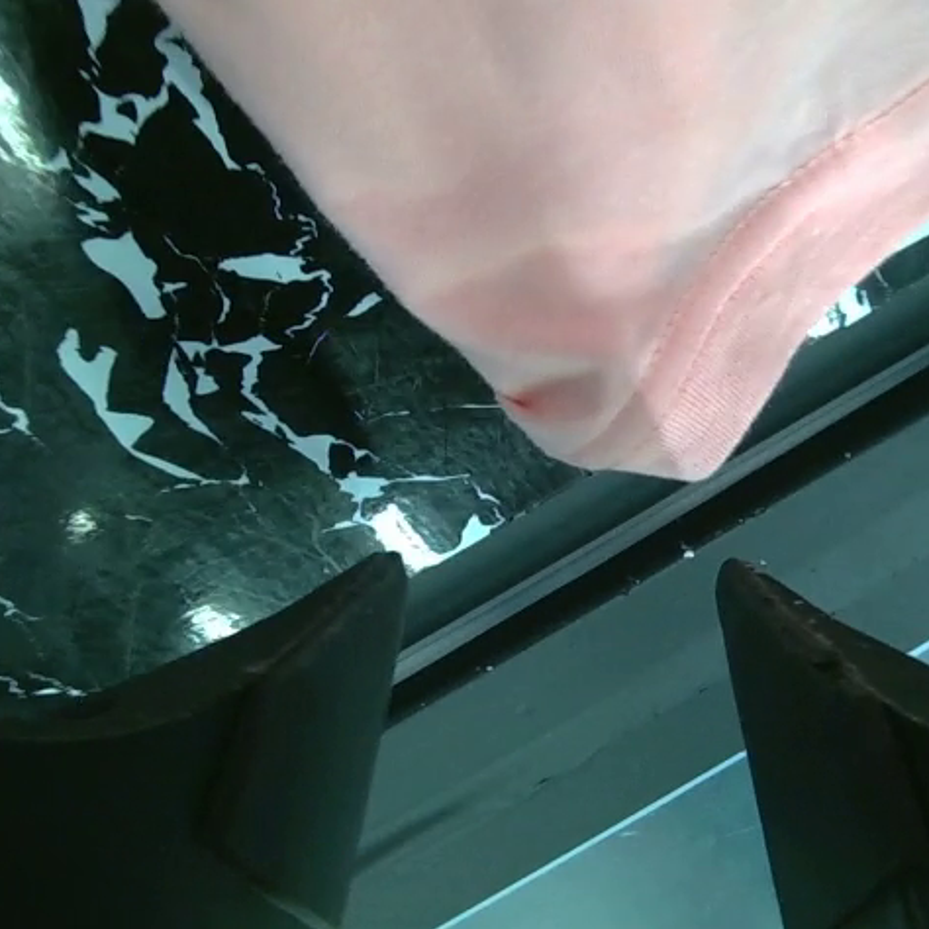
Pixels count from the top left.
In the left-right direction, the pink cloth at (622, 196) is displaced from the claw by 10 mm right.
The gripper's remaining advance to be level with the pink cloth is 37 mm.
